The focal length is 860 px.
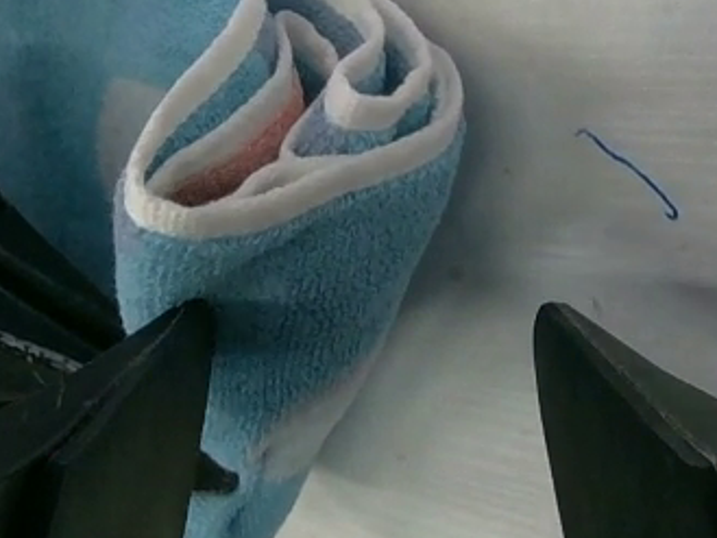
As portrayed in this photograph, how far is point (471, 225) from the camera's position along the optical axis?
0.181 meters

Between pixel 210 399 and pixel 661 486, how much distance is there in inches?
3.92

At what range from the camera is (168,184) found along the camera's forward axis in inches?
5.51

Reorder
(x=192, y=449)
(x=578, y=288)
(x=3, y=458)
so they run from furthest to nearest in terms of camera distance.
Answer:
(x=578, y=288), (x=192, y=449), (x=3, y=458)

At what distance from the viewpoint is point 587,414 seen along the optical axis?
11.4cm

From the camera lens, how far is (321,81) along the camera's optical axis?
16.0 centimetres

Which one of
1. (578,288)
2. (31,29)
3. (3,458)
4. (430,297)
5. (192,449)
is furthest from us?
(31,29)

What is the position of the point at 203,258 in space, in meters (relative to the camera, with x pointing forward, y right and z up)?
(0.137, -0.025, 0.002)

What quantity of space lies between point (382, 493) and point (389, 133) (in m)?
0.118

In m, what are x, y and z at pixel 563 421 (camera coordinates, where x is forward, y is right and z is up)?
(0.129, 0.031, -0.023)

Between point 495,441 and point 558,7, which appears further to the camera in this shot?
point 495,441

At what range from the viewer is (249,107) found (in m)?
0.145

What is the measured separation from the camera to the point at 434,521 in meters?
0.219

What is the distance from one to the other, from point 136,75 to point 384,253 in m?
0.102

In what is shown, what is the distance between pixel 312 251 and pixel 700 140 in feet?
0.227

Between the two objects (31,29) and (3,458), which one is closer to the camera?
(3,458)

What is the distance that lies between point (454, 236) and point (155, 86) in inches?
3.36

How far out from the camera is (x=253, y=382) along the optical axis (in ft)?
0.523

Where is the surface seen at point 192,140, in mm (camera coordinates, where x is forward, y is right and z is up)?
(145, -28, 22)

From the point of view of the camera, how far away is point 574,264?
6.65 inches

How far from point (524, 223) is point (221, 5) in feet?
0.272

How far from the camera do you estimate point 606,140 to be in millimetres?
156

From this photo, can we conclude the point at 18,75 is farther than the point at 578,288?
Yes
